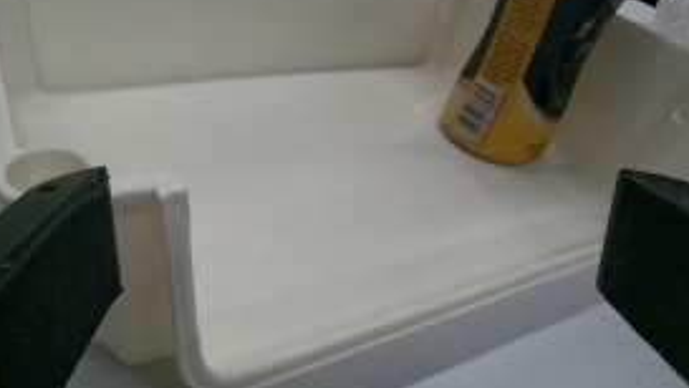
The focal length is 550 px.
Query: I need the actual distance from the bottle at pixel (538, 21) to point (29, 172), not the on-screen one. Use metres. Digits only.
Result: 0.238
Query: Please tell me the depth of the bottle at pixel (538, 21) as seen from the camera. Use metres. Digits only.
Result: 0.265
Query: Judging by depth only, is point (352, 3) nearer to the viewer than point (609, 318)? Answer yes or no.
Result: No
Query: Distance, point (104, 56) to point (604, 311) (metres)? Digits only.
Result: 0.262
